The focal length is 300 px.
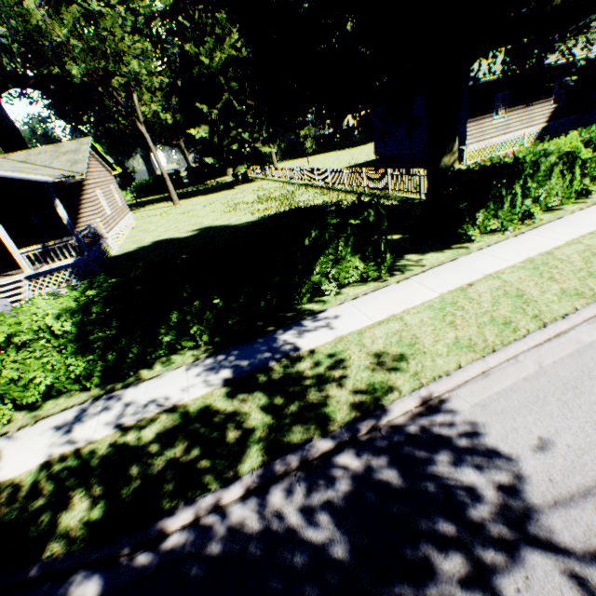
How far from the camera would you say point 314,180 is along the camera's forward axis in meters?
25.6

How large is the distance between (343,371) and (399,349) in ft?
3.75

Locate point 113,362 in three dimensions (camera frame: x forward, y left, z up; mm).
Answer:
(6379, 3957, -1385)

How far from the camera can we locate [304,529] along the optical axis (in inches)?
135

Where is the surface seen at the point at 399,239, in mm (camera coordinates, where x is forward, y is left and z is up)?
(10484, -3555, 2048)

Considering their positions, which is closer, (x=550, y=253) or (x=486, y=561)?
(x=486, y=561)

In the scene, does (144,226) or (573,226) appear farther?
(144,226)

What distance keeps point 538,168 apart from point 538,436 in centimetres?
845

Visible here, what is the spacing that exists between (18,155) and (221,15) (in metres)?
24.3

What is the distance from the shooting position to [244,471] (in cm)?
406

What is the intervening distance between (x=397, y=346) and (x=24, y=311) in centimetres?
711

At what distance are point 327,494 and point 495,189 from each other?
8.83 m

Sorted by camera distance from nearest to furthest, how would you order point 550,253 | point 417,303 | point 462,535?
point 462,535
point 417,303
point 550,253

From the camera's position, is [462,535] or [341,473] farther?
[341,473]

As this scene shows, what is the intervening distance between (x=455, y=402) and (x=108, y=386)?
678 cm

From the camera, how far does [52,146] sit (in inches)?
777

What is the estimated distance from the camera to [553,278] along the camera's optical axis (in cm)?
639

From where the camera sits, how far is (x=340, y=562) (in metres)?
3.09

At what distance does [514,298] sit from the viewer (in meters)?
6.09

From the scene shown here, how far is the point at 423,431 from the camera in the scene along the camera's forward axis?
4.14 meters

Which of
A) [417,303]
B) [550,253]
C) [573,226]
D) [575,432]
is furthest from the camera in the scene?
[573,226]

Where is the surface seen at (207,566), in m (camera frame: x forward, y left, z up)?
(3.31, 1.01, -2.98)

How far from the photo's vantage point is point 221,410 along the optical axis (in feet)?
16.8
